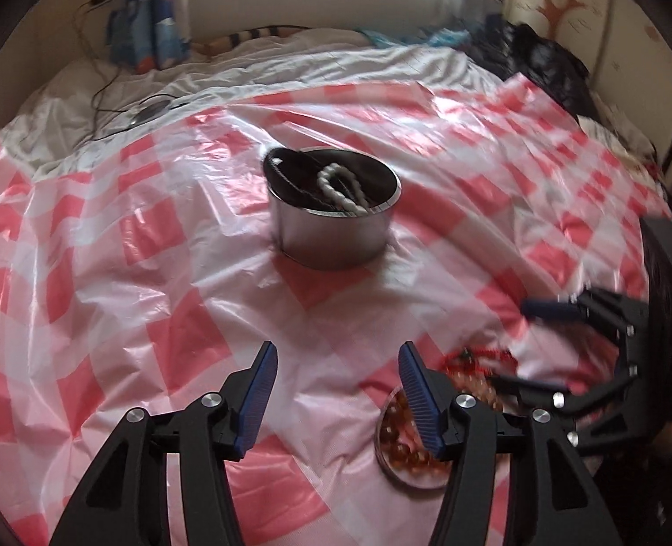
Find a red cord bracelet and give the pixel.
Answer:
(475,362)

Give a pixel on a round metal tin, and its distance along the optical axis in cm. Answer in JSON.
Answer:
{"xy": [334, 230], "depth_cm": 16.8}

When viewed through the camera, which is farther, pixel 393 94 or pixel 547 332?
pixel 393 94

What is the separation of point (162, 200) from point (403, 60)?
77.5cm

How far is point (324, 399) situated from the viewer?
139 mm

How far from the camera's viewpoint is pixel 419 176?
0.825 ft

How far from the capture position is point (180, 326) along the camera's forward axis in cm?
15.8

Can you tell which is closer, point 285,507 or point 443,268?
point 285,507

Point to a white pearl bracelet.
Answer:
(340, 188)

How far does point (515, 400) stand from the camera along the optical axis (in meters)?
0.13

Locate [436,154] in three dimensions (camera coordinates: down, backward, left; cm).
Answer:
(-14.3, -29.1, -12.1)

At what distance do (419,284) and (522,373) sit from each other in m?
0.10

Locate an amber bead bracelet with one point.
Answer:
(402,446)

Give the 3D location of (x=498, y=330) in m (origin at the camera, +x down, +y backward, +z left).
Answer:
(0.040, -0.164, -0.114)

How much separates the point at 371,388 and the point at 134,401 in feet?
0.49

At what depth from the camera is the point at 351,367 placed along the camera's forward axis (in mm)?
152

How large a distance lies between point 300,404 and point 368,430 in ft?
0.13

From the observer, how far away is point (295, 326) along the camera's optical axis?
6.46 inches

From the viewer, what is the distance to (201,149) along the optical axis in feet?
0.90

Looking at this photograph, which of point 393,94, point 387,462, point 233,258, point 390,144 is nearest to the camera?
point 387,462

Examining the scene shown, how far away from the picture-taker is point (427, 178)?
250 mm
